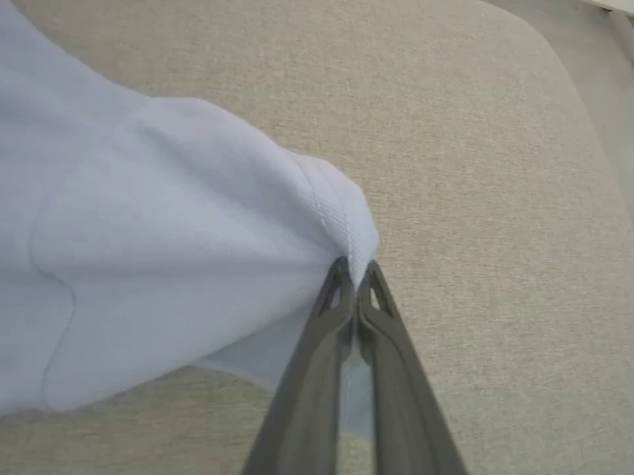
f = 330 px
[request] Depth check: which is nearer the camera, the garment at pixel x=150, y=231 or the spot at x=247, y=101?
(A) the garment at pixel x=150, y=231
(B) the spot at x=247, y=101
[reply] (A) the garment at pixel x=150, y=231
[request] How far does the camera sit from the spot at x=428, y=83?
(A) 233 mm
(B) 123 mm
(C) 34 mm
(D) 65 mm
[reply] (A) 233 mm
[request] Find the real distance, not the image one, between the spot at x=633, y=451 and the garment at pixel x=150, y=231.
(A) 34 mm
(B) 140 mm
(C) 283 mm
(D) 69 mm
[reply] (C) 283 mm
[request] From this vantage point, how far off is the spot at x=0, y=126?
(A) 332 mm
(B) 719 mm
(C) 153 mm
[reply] (C) 153 mm
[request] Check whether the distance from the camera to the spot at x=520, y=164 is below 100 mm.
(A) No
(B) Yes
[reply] (A) No
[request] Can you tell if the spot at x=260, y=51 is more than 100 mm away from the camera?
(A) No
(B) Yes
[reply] (B) Yes
